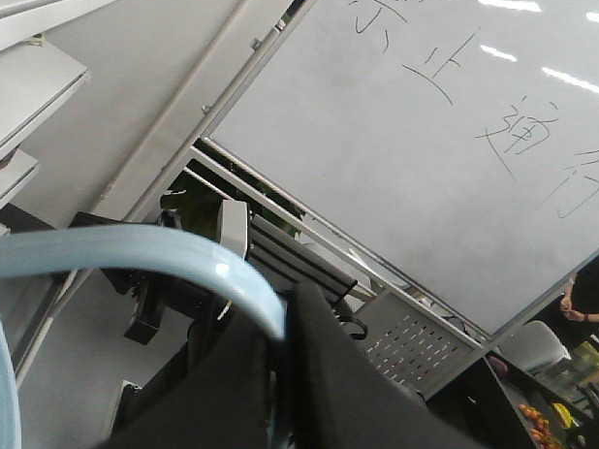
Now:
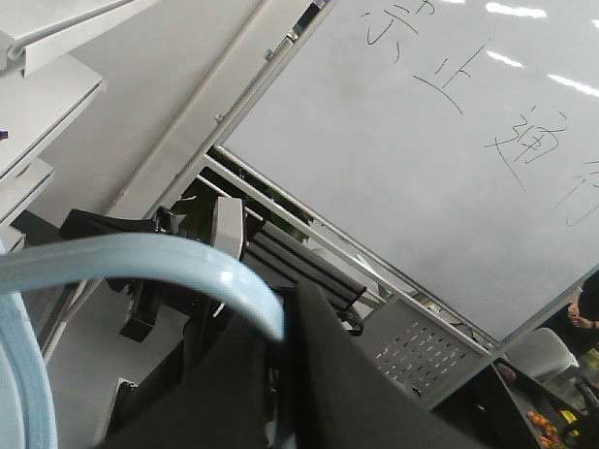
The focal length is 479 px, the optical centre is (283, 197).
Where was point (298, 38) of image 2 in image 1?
[285, 26]
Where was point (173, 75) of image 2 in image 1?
[160, 65]
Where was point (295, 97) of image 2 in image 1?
[282, 87]
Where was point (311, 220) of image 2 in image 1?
[303, 214]
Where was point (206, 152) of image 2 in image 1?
[193, 144]
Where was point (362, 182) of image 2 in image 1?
[352, 174]
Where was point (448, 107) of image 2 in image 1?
[438, 97]
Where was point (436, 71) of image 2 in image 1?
[426, 60]
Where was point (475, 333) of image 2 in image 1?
[467, 326]
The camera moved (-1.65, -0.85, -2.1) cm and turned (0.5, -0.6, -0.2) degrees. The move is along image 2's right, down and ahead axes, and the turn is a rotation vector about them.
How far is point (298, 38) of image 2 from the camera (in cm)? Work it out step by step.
In image 1: (285, 26)
Lens distortion: small
With the camera's turn undone = (285, 26) rotated by (-0.5, 0.6, 0.2) degrees = (291, 31)
Shift in x = 291 - 298 = -7 px, too small to triangulate
Depth by eye ≈ 116.4 cm
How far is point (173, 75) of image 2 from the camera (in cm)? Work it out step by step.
In image 1: (160, 65)
Lens distortion: small
With the camera's turn undone = (160, 65) rotated by (-0.5, 0.6, 0.2) degrees = (166, 69)
Shift in x = 166 - 173 = -7 px, too small to triangulate
Depth by eye ≈ 153.0 cm
